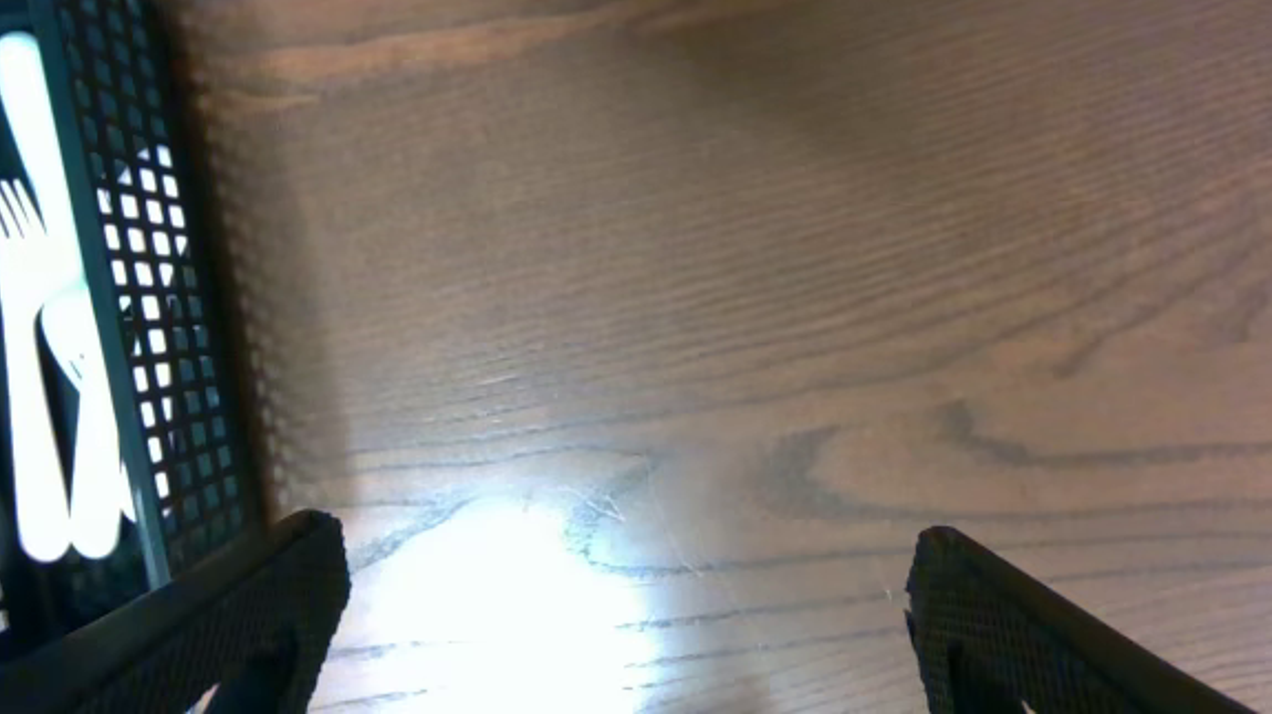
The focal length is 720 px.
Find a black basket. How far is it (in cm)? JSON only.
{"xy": [25, 611], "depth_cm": 29.9}
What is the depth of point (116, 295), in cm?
22.6
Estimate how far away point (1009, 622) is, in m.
0.07
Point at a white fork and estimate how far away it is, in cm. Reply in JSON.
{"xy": [21, 239], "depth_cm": 29.3}
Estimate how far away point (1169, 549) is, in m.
0.30
